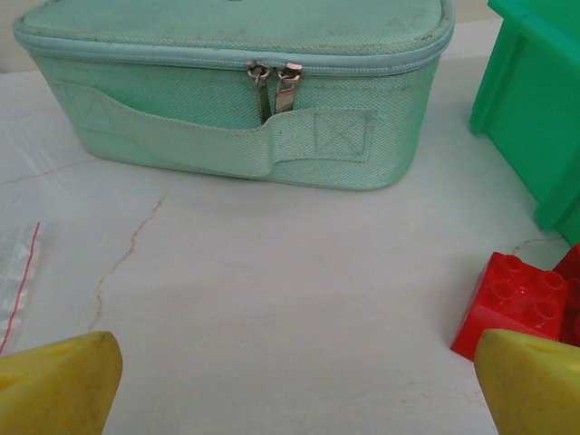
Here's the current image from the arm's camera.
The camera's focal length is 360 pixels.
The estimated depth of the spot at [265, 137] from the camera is 19.3 cm.
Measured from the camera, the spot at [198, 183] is 23.7 cm away.
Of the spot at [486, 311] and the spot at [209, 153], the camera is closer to the spot at [486, 311].
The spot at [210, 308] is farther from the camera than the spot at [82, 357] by 9.7 cm.
